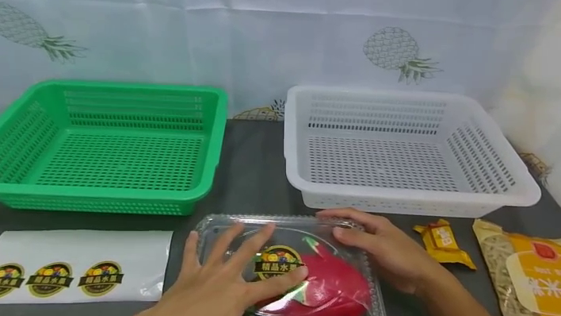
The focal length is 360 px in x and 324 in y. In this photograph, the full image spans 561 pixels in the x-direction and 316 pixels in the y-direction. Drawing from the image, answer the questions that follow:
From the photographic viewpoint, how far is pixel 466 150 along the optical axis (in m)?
0.662

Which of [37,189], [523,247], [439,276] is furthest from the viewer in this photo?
[523,247]

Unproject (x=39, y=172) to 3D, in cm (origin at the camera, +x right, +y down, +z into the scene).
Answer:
(-39.9, 2.6, 59.7)

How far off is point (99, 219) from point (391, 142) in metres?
0.531

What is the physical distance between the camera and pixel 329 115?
70.3cm

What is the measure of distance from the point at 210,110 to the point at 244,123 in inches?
4.93

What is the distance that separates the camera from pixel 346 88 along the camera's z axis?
0.680 metres

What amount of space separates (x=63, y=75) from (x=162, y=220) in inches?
14.13

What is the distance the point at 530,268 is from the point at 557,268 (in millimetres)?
35

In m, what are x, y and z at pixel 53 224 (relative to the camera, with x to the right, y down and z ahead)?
(-0.334, 0.107, 0.545)

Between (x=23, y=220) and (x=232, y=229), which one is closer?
(x=232, y=229)

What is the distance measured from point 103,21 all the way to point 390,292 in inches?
22.96

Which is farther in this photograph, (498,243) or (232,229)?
(498,243)

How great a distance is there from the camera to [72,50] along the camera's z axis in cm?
58.7

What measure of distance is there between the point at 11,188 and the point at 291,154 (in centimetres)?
38.8

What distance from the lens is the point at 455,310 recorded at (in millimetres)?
416

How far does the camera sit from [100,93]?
644mm

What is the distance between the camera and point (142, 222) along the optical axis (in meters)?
0.562

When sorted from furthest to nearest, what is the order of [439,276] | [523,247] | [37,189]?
[523,247]
[37,189]
[439,276]

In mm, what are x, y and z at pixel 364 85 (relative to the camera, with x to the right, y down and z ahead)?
(157, -151, 678)

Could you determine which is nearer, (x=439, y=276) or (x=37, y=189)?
(x=439, y=276)

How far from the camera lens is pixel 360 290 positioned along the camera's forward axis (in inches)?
16.52

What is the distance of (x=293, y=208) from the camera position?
0.597m
